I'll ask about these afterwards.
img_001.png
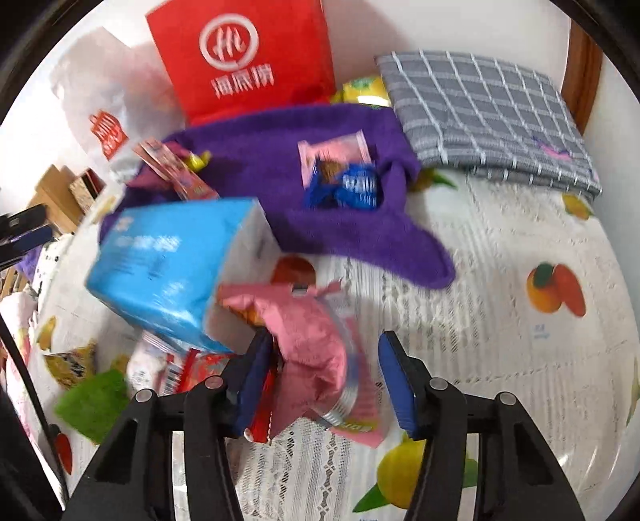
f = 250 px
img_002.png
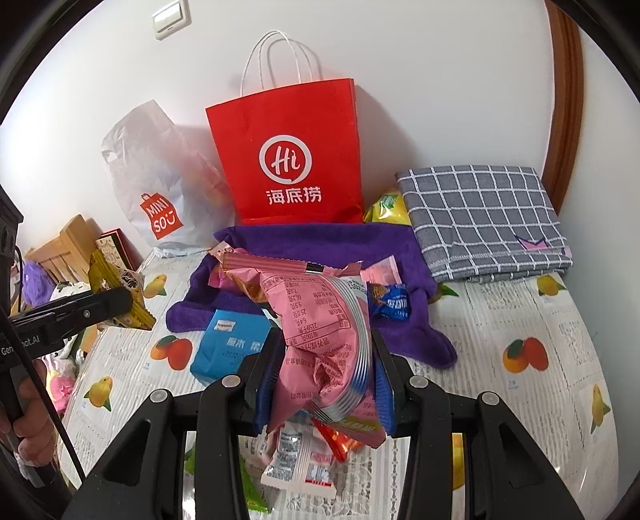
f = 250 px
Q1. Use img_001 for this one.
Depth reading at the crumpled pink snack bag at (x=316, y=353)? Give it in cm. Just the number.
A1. 10.2

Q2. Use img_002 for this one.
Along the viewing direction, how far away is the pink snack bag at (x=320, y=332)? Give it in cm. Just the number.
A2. 8.8

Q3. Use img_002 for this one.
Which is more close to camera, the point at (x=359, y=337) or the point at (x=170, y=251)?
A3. point at (x=359, y=337)

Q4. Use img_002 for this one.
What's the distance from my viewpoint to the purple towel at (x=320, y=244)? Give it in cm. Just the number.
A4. 42.3

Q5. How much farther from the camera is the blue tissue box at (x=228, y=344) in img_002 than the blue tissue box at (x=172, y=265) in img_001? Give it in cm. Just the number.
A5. 11.4

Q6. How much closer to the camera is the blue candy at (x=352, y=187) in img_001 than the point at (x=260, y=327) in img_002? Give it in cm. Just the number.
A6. 5.7

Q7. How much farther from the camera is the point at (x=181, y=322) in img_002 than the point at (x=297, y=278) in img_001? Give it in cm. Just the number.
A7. 14.0

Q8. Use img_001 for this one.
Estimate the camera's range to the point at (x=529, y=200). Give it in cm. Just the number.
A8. 19.1

